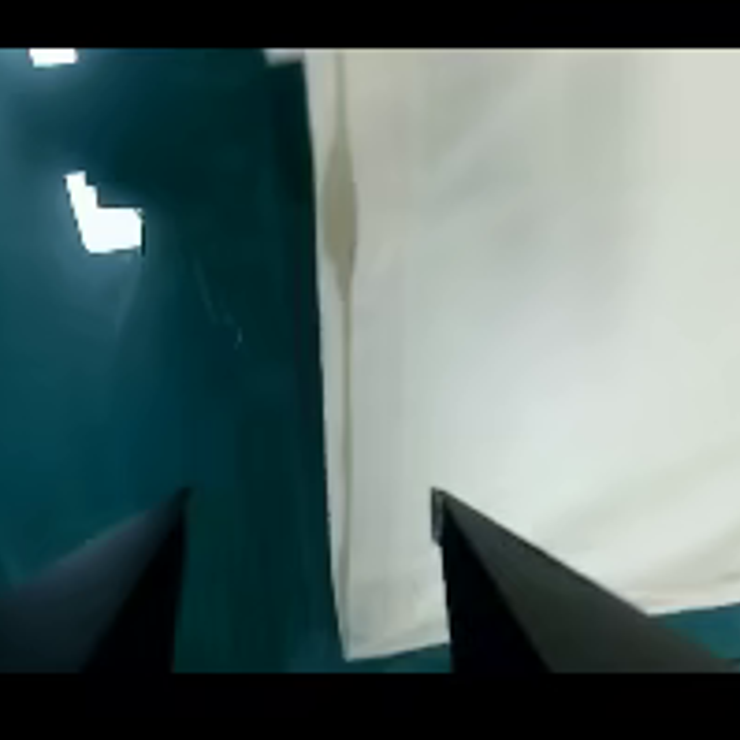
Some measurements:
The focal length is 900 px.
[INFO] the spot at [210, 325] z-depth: 9 inches
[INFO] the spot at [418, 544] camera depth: 11 inches
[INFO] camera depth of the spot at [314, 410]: 10 inches
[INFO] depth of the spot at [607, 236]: 9 inches
